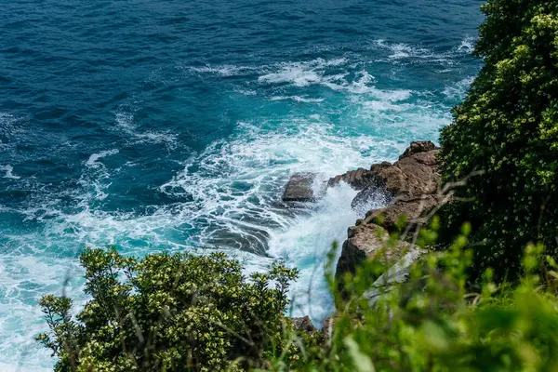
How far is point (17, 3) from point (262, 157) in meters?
50.8

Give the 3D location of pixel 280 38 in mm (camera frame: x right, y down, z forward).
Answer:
(146, -15396, 51250)

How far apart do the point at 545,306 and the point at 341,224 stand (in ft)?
76.7

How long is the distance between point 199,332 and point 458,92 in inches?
1338

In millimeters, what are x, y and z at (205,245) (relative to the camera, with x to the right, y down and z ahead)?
(-3694, 2988, 24828)

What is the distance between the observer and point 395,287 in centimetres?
389

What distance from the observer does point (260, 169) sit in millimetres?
31125

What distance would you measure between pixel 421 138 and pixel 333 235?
38.6 ft

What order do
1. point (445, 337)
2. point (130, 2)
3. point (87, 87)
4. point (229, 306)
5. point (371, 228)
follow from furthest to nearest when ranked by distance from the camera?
point (130, 2)
point (87, 87)
point (371, 228)
point (229, 306)
point (445, 337)

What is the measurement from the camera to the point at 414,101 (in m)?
38.1

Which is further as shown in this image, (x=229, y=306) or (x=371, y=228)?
(x=371, y=228)

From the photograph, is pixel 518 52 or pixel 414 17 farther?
pixel 414 17

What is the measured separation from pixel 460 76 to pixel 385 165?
20360 mm

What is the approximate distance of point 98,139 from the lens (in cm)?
3509

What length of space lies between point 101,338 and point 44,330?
32.2ft

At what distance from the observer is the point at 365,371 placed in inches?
84.7

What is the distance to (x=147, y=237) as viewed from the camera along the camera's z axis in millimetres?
25766

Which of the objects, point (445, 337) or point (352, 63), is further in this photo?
point (352, 63)

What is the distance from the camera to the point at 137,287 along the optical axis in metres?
14.3

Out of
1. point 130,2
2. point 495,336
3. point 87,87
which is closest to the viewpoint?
point 495,336

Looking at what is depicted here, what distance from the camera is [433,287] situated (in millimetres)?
2811

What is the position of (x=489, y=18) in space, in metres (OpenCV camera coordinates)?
(8.30, -6.61, 19.33)

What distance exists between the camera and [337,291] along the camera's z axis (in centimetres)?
378
